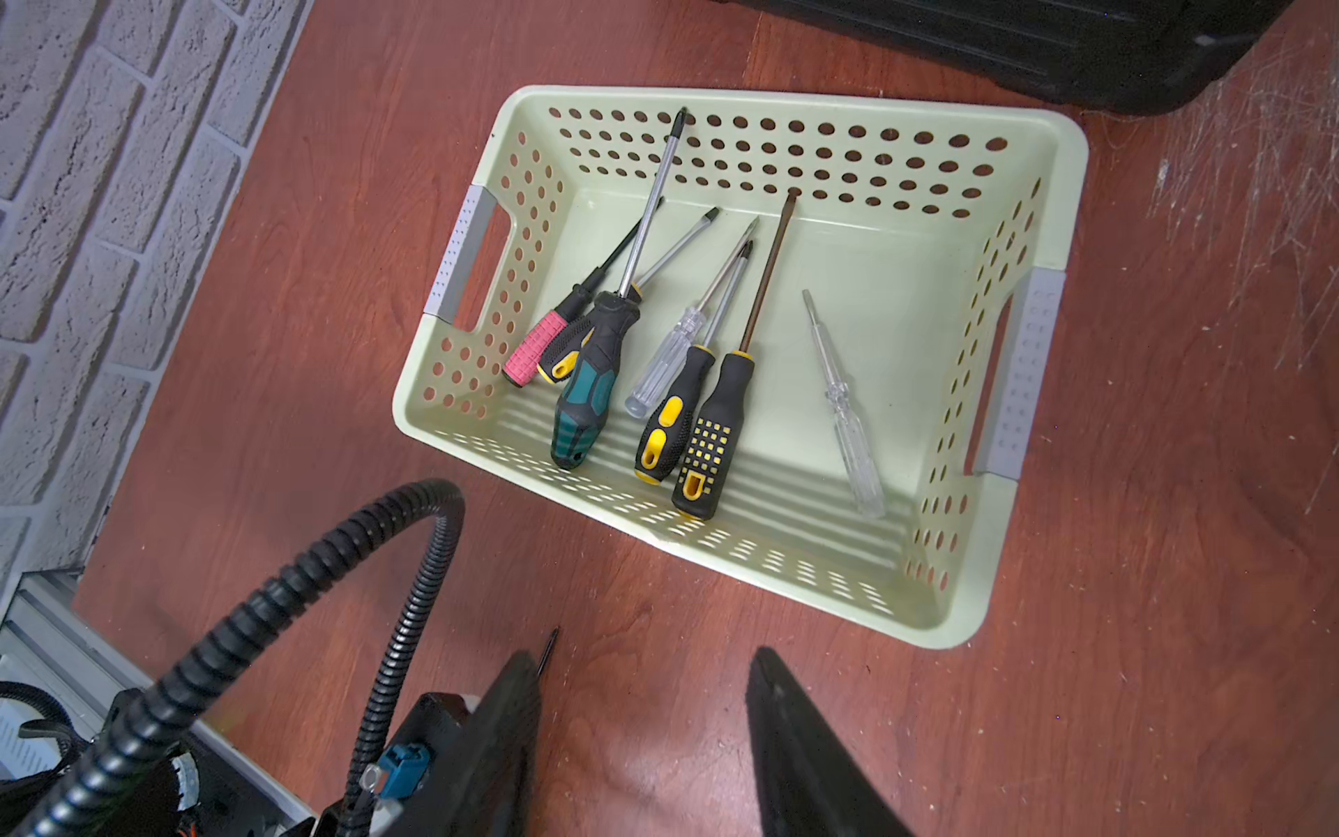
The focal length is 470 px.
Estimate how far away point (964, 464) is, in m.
0.20
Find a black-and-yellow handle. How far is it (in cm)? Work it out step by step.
Position in the image: (667, 431)
Opposite edges: (648, 481), (700, 346)
Size in the image = √((700 - 648)² + (481 - 346)²) = 145 px
Actual size ≈ 8.3 cm
Distance from the camera = focal length · actual size / size in the image = 470 · 8.3 / 145 = 26.9 cm
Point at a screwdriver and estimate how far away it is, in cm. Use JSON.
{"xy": [718, 425], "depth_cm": 26.6}
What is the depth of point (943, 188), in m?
0.24
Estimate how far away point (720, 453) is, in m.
0.26
